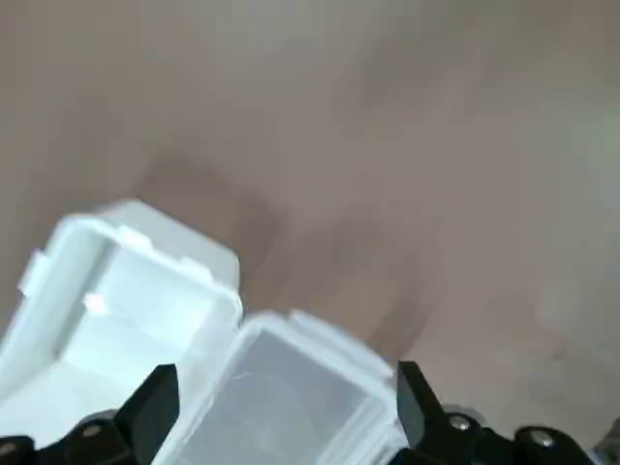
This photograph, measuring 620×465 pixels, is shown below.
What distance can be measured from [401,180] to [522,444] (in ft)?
1.070

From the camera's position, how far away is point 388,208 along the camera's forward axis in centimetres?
40.0

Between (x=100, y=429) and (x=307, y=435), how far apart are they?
43.1 centimetres

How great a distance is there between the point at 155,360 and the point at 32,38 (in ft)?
1.088

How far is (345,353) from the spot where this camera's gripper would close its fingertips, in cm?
18.6

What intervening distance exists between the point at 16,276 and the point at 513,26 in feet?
1.818

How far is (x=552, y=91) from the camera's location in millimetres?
382

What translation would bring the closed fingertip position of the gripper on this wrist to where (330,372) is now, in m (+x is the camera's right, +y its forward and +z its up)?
(0.032, 0.293, -0.111)

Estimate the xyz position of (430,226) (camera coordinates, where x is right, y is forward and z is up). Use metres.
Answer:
(0.131, 0.411, 0.009)

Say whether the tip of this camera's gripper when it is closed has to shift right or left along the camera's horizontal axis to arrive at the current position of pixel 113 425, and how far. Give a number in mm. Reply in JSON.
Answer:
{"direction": "left", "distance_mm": 46}

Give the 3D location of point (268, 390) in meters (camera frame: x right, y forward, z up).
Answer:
(-0.051, 0.447, -0.188)

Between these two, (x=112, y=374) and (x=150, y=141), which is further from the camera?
(x=112, y=374)

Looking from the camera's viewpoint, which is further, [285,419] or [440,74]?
[285,419]

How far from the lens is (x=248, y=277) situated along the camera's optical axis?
1.329 feet

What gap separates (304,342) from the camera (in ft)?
0.952

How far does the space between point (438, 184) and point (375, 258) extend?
10.3 cm

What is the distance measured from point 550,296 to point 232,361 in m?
0.382

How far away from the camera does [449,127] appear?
0.383 m

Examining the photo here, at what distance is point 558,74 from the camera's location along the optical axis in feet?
1.240

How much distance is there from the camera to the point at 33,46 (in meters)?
0.326

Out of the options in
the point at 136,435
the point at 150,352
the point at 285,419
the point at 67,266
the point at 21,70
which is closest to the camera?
the point at 136,435

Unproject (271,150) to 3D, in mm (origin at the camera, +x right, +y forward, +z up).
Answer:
(-39, 371, 83)

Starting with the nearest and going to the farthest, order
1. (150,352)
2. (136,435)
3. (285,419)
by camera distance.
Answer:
(136,435) < (150,352) < (285,419)

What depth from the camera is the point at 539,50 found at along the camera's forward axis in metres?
0.371

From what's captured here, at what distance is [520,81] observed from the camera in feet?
1.238

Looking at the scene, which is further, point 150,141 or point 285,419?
point 285,419

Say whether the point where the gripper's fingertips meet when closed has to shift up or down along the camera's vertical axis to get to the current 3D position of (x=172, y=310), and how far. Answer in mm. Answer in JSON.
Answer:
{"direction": "down", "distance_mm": 28}
